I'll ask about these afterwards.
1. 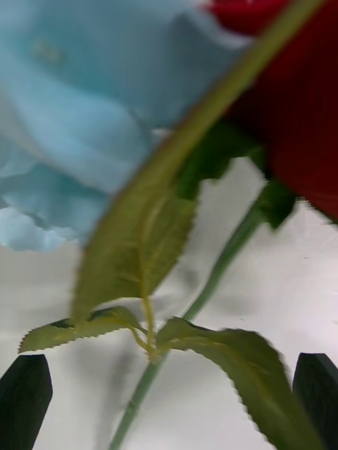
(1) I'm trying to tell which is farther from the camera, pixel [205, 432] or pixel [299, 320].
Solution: pixel [205, 432]
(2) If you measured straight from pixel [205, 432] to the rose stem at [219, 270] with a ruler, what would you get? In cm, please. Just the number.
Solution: 9.7
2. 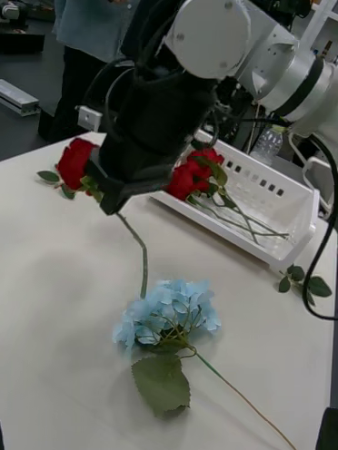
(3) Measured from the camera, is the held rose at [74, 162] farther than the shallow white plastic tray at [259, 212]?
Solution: no
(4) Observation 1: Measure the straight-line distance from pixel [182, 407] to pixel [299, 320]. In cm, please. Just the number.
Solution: 7.2
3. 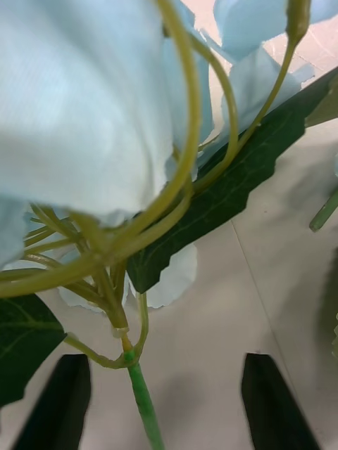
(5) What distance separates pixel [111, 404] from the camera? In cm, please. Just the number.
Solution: 12.7
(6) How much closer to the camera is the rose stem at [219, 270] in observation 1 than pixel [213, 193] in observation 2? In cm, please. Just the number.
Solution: 75.2
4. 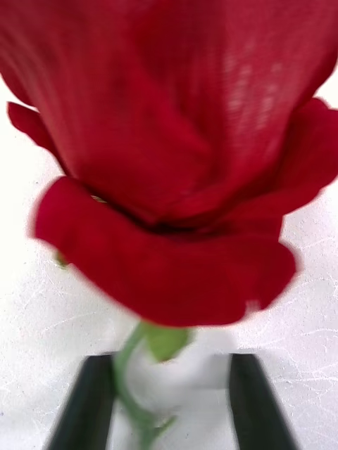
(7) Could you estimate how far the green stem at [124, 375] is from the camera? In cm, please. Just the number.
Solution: 10.2
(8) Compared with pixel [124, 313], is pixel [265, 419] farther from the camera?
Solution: no
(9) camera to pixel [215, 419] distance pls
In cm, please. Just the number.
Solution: 10.4
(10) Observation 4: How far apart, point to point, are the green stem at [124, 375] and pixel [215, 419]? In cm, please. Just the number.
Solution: 3.8
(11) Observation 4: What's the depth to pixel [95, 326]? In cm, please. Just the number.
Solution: 10.1
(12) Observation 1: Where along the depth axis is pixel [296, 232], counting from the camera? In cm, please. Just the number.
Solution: 10.3
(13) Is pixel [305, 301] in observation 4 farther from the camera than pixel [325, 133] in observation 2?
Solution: no
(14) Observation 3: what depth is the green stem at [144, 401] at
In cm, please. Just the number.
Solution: 12.9
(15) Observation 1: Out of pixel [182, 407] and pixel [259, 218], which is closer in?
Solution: pixel [259, 218]
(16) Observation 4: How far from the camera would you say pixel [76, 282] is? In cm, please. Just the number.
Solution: 10.0
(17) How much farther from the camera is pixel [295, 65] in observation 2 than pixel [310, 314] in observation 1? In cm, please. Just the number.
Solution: 24.6
